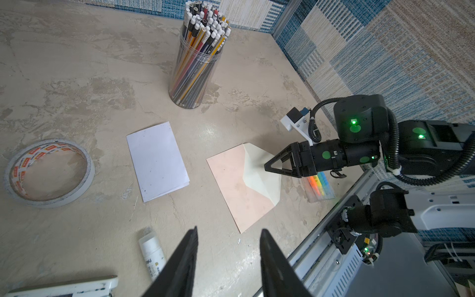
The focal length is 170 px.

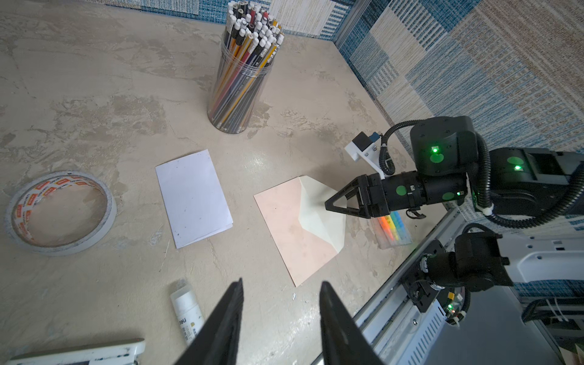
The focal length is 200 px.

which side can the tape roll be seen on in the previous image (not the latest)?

left

